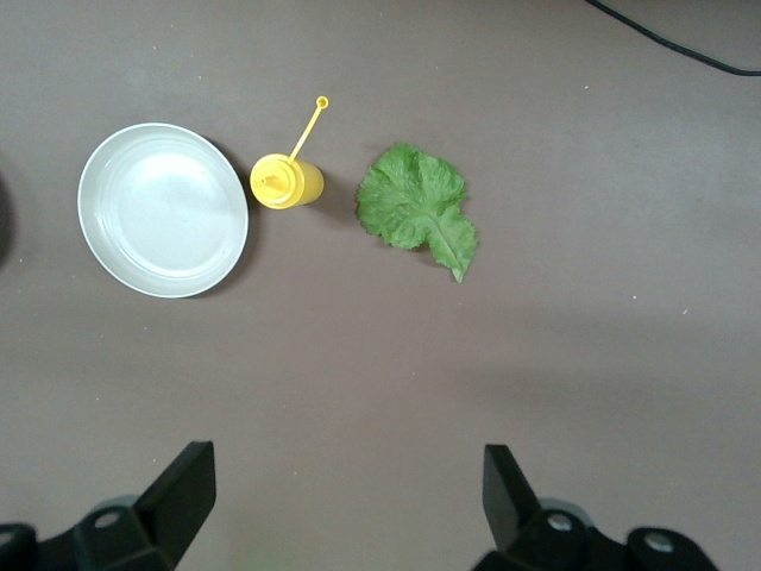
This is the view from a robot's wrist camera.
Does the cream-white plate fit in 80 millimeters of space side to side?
No.
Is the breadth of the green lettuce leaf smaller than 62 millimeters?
No.
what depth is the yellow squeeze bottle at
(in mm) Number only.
388
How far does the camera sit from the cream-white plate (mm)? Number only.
539
